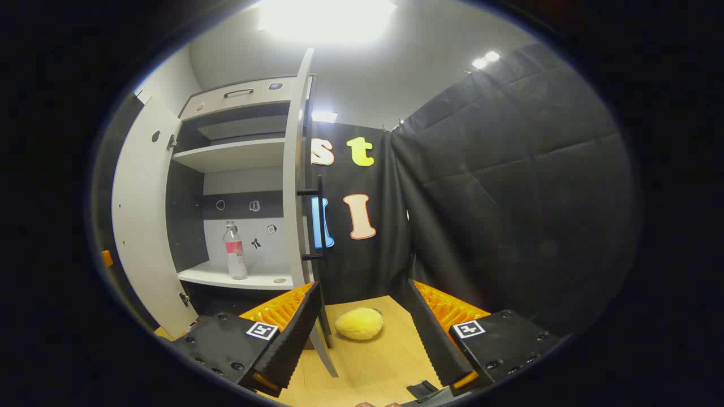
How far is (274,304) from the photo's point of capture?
3.77 inches

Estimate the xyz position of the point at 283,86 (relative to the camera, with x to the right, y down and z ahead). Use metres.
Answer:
(-0.231, -0.402, 0.377)

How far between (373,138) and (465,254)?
3.804 feet

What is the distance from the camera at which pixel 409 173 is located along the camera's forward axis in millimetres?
1191

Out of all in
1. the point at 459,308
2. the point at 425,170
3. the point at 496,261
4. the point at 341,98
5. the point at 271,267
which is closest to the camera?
the point at 459,308

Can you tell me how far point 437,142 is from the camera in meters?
0.919

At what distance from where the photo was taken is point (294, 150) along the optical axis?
18.8 cm

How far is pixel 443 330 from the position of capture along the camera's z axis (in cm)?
6.6

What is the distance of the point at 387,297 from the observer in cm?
92.3

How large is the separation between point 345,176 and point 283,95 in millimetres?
772

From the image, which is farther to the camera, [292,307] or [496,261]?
[496,261]

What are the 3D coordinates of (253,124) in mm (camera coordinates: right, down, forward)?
(-418, -364, 530)

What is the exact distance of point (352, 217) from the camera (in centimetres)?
107.1

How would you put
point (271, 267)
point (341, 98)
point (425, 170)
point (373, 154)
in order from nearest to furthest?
point (271, 267)
point (425, 170)
point (373, 154)
point (341, 98)

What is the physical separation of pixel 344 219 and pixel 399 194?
0.455 metres

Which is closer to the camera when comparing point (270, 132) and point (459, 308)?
point (459, 308)

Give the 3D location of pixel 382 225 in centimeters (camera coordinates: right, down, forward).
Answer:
(13.1, 13.1, 117.2)

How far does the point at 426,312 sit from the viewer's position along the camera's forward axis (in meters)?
0.091

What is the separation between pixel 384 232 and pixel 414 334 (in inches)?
29.42

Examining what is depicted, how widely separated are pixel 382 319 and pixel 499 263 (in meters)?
0.549

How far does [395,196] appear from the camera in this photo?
124.4 centimetres

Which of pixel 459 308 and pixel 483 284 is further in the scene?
pixel 483 284

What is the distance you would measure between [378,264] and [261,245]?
0.710m
